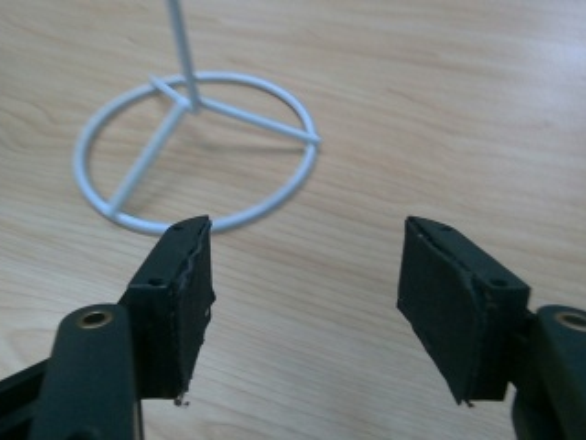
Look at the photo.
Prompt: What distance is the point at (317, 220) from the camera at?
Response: 19.2 centimetres

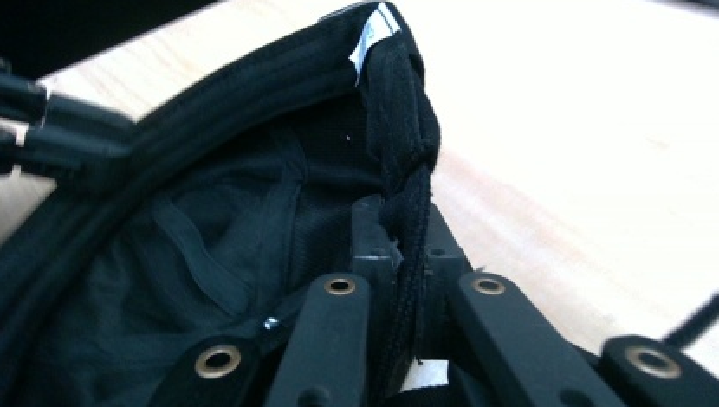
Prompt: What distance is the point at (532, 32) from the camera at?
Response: 31.2 centimetres

